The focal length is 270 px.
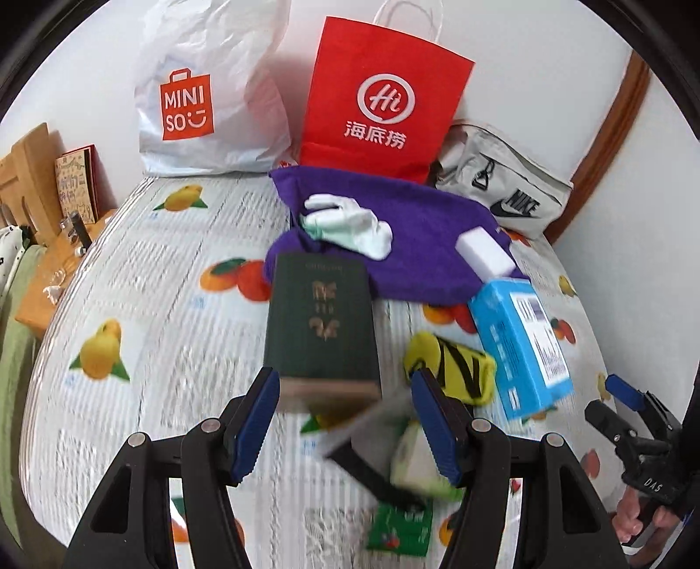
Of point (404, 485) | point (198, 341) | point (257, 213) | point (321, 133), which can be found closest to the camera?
point (404, 485)

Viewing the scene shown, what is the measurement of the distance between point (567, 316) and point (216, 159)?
0.649m

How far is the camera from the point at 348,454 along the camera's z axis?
17.2 cm

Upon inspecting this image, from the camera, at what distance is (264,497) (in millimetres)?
156

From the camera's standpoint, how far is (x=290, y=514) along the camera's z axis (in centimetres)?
15.2

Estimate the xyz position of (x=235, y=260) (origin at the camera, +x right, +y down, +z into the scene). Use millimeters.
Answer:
(-120, -47, 273)

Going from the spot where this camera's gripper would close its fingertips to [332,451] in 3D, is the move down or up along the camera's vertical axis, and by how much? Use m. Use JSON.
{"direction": "down", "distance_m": 0.073}

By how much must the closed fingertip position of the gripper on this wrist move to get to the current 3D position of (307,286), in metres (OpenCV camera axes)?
(-0.028, -0.048, 0.070)

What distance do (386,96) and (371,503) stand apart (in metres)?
0.486

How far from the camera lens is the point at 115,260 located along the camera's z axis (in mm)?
231

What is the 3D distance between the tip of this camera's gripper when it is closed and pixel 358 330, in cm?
6.2

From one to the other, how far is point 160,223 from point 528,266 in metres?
0.617

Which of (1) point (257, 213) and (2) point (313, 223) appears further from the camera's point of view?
(1) point (257, 213)

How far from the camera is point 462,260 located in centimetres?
35.6

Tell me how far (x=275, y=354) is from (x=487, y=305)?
0.238 meters

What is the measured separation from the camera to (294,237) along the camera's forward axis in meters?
0.252

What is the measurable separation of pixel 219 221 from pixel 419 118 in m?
0.330

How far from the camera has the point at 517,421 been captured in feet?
0.786

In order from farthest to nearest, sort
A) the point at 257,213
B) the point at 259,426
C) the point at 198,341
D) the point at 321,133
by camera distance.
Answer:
the point at 321,133
the point at 257,213
the point at 198,341
the point at 259,426

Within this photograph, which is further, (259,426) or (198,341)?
(198,341)

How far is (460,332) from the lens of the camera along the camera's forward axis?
293mm

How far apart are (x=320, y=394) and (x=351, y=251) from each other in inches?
7.45

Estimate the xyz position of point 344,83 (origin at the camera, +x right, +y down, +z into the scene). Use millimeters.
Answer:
(-2, -319, 292)

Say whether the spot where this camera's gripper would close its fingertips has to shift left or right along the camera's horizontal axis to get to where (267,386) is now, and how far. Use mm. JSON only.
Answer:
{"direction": "left", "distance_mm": 31}

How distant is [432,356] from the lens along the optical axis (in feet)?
0.737

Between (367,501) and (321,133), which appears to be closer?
(367,501)

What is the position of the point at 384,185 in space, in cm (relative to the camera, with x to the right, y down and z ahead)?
(6.2, -18.5, 38.9)
